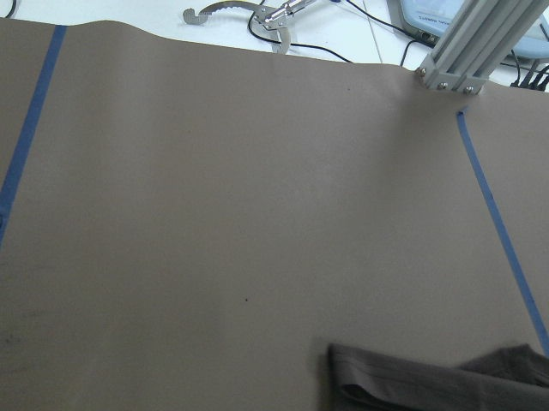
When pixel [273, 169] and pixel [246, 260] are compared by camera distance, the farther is pixel [273, 169].
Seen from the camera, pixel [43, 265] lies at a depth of 0.257 m.
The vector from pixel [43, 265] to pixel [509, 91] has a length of 0.507 m.
